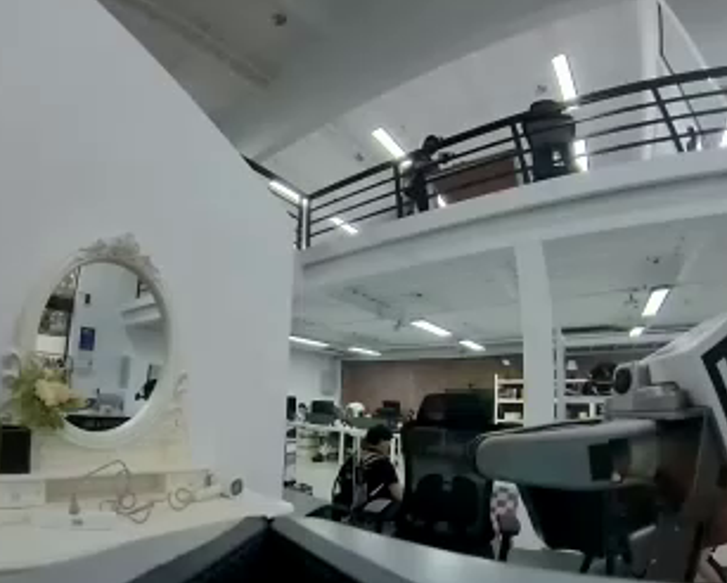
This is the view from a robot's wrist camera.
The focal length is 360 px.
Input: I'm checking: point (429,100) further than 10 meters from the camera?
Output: No.
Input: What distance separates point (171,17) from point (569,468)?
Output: 5.63 meters.
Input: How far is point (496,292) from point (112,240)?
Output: 4.36 meters.
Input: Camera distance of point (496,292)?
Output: 4.57 meters.
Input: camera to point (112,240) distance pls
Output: 1.00 meters.
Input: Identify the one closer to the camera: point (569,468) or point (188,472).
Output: Point (569,468).
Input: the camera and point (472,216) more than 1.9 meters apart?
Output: Yes.
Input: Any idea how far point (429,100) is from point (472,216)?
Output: 2.74 meters.
